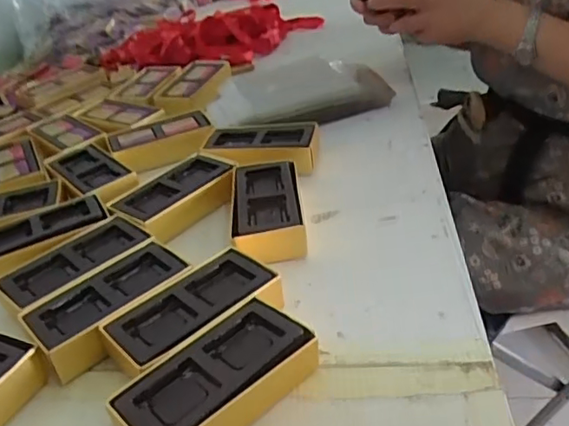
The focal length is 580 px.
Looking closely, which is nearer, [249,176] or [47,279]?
[47,279]

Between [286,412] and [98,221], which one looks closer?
[286,412]

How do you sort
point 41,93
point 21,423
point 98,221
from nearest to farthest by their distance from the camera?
point 21,423 < point 98,221 < point 41,93

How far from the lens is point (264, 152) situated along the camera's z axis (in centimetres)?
54.8

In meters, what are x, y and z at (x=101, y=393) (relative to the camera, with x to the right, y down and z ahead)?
(-0.119, 0.117, 0.371)

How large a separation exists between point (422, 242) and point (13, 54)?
90.8 cm

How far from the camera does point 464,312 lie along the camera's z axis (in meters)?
0.394

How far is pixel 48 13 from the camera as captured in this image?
1.050m

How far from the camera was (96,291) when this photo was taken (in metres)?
0.415

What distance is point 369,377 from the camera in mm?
356

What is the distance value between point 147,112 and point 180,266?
328 mm

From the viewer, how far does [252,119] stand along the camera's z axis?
61.7 centimetres

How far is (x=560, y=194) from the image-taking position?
75.7cm

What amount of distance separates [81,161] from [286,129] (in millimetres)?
220

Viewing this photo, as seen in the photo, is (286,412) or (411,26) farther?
(411,26)

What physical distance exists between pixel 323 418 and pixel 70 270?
231 mm

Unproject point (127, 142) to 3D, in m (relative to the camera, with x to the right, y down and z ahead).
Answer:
(-0.173, -0.078, 0.631)

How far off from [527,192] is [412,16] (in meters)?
0.289

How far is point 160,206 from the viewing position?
51.1cm

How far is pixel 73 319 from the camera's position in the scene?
39.7 centimetres

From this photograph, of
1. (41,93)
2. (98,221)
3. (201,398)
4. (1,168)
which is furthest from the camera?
(41,93)

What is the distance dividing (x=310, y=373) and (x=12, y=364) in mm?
188

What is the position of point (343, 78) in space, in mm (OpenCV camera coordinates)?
(70, -161, 691)
